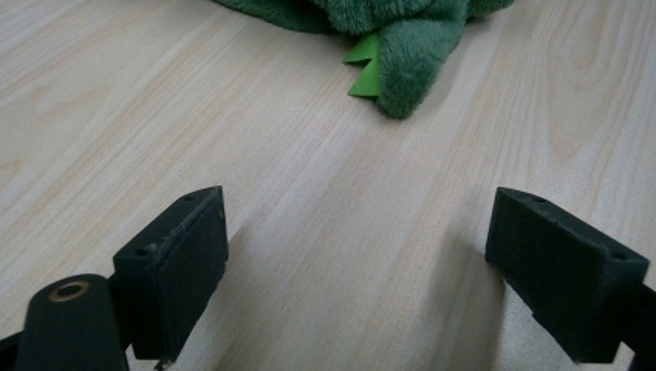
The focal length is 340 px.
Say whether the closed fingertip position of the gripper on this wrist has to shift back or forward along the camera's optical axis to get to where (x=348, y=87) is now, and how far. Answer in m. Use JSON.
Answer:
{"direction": "forward", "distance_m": 0.023}

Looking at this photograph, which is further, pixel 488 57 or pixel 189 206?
pixel 488 57

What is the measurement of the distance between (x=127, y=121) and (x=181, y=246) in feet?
0.286

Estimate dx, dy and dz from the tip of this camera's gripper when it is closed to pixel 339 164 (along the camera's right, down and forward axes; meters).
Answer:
(-0.006, -0.015, 0.005)

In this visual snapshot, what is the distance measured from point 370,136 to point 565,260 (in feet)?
0.244

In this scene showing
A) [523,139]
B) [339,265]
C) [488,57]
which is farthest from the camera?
[488,57]

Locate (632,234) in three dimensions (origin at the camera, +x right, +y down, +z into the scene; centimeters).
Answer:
(9.7, 1.6, 10.7)

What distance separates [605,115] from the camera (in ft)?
0.425

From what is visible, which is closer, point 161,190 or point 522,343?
point 522,343

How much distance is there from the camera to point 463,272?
10.1 cm

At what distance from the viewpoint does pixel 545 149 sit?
12.2cm

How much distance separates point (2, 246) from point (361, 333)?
0.374 ft

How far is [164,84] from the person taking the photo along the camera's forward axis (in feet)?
0.449

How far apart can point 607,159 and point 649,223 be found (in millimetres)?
25

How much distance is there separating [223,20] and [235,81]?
40mm

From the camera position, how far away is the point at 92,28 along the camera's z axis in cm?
15.3

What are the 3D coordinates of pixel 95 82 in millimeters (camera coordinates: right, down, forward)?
(-96, -43, 137)

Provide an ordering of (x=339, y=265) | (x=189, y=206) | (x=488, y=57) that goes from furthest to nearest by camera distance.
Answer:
(x=488, y=57) → (x=339, y=265) → (x=189, y=206)

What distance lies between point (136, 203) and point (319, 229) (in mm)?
62

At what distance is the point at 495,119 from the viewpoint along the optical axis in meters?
0.128

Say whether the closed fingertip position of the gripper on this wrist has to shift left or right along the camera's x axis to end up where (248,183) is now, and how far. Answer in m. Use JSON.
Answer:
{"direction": "left", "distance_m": 0.037}

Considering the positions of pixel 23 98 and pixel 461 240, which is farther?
pixel 23 98

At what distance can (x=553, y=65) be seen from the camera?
5.61 inches

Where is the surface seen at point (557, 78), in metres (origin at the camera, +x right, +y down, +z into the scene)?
(0.096, -0.045, 0.139)

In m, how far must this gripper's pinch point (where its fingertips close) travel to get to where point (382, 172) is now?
0.016

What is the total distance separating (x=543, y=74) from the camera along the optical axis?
0.459 ft

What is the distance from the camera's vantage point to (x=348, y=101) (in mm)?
132
